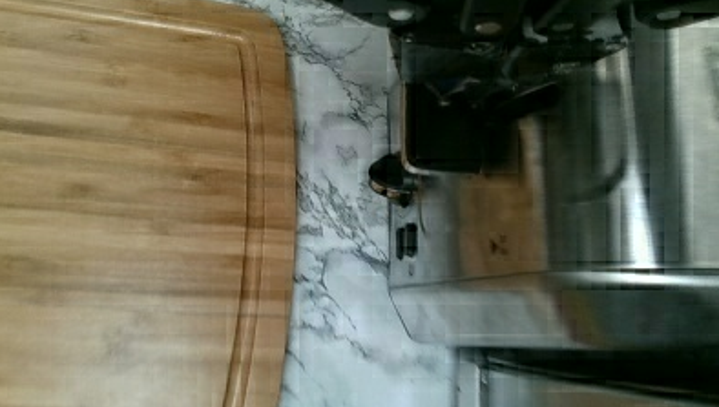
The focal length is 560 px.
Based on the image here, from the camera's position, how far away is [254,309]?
0.285 m

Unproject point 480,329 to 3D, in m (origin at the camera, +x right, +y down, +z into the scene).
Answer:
(0.045, 0.047, 0.212)

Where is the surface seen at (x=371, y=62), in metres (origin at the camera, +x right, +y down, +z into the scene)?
(0.007, -0.087, 0.346)

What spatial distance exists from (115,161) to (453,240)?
174 mm

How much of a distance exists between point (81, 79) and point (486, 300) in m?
0.227

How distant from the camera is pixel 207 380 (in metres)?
0.273

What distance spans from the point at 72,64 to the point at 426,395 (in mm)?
255

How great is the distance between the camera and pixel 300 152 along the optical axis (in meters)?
0.325

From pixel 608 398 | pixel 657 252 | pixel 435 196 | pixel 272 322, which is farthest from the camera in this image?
pixel 272 322

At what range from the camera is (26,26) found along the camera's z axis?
28.4 centimetres

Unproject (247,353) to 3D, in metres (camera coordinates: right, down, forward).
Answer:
(-0.055, 0.074, 0.280)

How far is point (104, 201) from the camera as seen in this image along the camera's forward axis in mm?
278

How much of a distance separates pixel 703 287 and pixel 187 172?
9.07 inches

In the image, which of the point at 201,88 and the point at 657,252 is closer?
the point at 657,252

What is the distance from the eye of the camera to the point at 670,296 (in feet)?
0.511

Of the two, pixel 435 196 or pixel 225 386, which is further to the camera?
pixel 225 386

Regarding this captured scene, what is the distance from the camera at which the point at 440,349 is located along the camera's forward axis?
320mm

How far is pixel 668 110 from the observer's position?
15.9 cm

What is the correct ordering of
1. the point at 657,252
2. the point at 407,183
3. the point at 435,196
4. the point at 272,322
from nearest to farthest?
1. the point at 657,252
2. the point at 435,196
3. the point at 407,183
4. the point at 272,322

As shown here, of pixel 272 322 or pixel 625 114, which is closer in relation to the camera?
pixel 625 114

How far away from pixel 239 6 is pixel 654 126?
0.761 ft

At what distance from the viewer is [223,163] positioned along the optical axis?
0.967ft

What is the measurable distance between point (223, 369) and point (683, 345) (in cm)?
20.0
